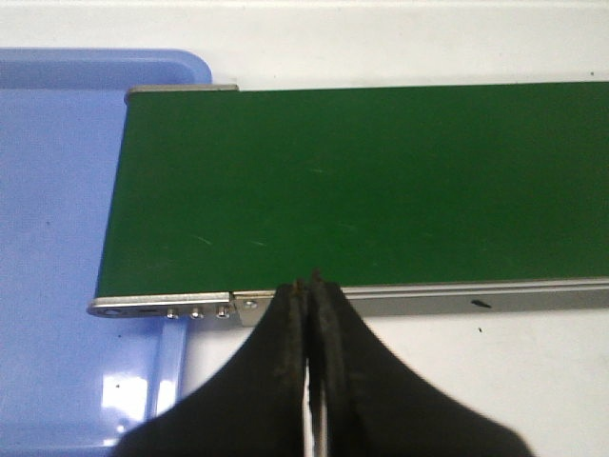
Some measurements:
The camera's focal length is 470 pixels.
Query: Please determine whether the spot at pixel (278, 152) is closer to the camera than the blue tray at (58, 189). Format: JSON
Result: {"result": true}
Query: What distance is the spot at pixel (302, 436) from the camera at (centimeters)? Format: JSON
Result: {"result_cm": 7.1}
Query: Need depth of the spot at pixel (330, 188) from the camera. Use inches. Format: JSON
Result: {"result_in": 11.7}
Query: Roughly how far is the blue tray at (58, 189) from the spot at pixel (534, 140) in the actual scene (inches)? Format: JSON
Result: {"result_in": 13.8}
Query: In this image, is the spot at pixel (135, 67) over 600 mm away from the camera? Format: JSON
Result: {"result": false}
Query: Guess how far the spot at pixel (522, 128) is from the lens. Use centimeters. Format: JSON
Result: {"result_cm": 32.0}
